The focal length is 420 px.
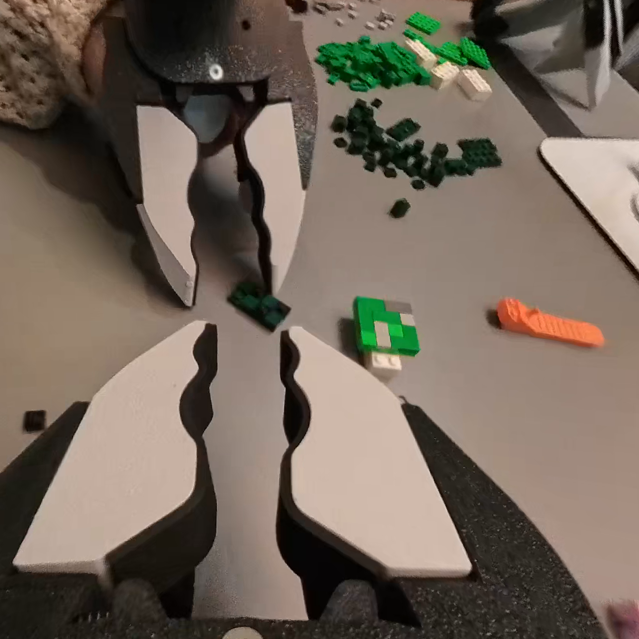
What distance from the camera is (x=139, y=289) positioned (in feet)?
0.718

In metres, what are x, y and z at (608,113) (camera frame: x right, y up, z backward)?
(0.288, 0.207, -0.530)

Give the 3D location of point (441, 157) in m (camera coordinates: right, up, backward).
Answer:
(0.090, 0.125, -0.379)

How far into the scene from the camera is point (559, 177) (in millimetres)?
422

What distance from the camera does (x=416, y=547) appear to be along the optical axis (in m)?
0.065

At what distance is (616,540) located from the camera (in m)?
0.225

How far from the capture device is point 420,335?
0.264 m

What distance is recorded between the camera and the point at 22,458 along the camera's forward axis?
68mm

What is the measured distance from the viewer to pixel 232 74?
197 millimetres

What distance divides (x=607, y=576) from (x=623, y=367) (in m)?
0.137

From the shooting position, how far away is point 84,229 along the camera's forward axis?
0.753 feet

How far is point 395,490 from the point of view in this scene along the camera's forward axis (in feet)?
0.246

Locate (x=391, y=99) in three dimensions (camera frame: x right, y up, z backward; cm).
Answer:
(5.5, 19.1, -41.9)
